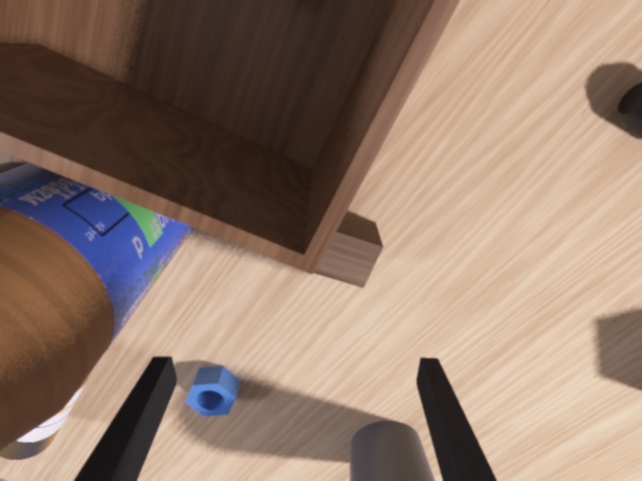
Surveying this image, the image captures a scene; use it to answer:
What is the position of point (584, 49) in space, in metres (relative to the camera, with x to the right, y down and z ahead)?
(0.103, -0.074, 0.147)

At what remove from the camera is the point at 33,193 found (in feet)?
0.285

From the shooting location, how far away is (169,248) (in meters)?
0.125

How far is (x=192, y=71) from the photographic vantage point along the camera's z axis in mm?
149

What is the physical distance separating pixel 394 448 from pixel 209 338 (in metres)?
0.128

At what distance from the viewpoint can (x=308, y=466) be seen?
26.6cm

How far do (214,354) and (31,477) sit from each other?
0.620ft

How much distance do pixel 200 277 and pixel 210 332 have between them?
36 millimetres

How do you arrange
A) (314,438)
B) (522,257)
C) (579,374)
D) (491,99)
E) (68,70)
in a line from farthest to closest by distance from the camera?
1. (314,438)
2. (579,374)
3. (522,257)
4. (491,99)
5. (68,70)

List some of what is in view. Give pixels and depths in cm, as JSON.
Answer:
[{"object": "block", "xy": [351, 252], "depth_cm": 15.9}, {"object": "nut", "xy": [212, 399], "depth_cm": 22.7}, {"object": "bottle", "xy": [67, 286], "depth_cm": 7.8}]

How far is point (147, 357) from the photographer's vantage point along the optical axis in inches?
8.68

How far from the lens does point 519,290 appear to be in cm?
19.8

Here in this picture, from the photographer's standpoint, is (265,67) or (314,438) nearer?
(265,67)

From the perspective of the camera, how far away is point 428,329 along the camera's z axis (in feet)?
0.690

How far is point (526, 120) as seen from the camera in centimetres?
16.0

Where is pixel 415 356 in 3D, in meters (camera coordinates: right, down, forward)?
(0.055, 0.067, 0.219)

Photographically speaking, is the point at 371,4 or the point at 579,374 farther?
the point at 579,374

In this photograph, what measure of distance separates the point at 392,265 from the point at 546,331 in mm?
99
